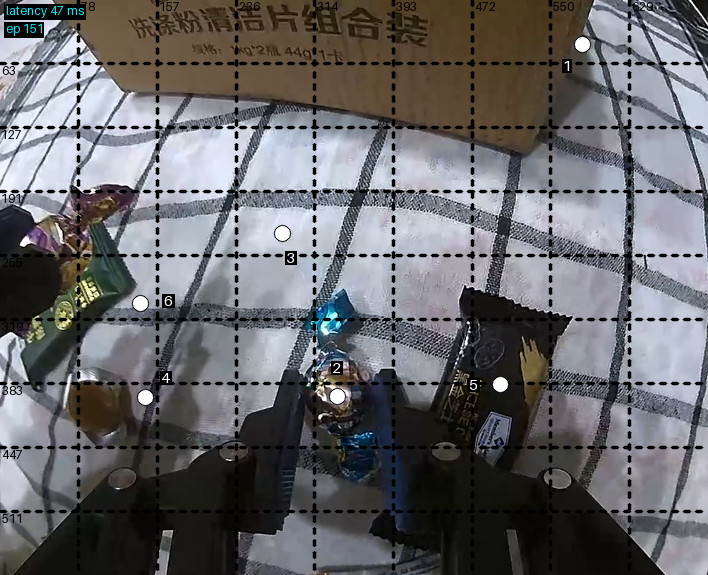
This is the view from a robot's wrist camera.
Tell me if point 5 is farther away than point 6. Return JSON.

{"estimate": false}

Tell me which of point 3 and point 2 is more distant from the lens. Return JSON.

{"estimate": "point 3"}

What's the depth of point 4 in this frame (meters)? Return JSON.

{"estimate_m": 0.137}

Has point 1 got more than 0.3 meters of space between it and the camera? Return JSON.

{"estimate": false}

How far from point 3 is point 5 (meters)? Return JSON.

{"estimate_m": 0.100}

